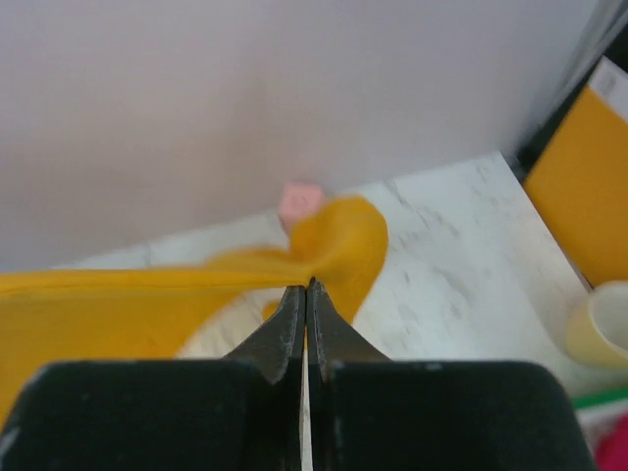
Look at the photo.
- Roughly how far is the surface at <45, 130> from the surface at <459, 128> in the actual scene? (in millimeters)
- 547 millimetres.
- What depth does the camera see the surface at <129, 87> at? (in millimeters)
- 413 millimetres.
- Compute the depth of the surface at <623, 241> in camera coordinates. (in millimeters)
- 464 millimetres.
- Estimate, in the real 3D scene, the distance from the surface at <129, 87> to the surface at <598, 158>. (in millimeters)
- 553 millimetres.
- Find how much deeper the surface at <459, 128> is than the surface at <598, 158> in this image. (in millimeters)
- 112 millimetres.
- I wonder if the surface at <45, 130> is further away from the camera than the surface at <392, 156>. Yes or no?
- No.
- Now find how far the surface at <38, 71> is from the surface at <623, 241>. (in millimeters)
- 682 millimetres.
- how far away is the surface at <38, 71> from the camera in this shot
(in millimeters)
- 379 millimetres.
